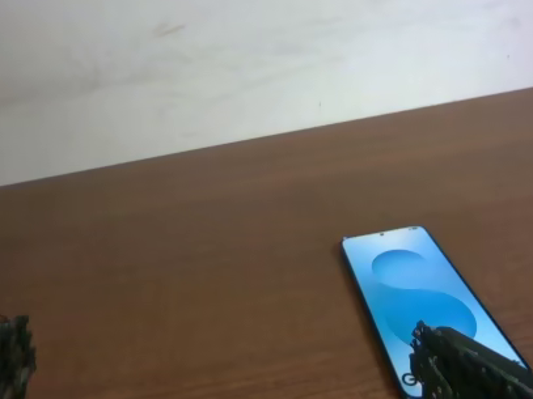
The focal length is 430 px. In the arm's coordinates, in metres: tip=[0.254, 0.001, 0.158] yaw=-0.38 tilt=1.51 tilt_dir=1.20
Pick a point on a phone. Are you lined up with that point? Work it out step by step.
Phone: at (415, 288)
Where the gripper would land if lowered vertically: below the image
Offset right in the image ≈ 0.107 m
Offset up in the image ≈ 0.173 m
Image right, in the arm's axes = (cos(yaw), sin(yaw)) = (cos(-0.38), sin(-0.38)) = (0.929, -0.371)
Image up, in the arm's axes = (-sin(yaw), cos(yaw)) = (0.371, 0.929)
Move = offset right × image right + offset up × image up = 0.107 × (0.929, -0.371) + 0.173 × (0.371, 0.929) = (0.164, 0.121) m
Goal = tip + move = (0.254, 0.001) + (0.164, 0.121) = (0.418, 0.122) m
Distance to move = √(0.164² + 0.121²) = 0.204 m
Lined up (within 0.02 m)? 0.204 ≥ 0.02, so no
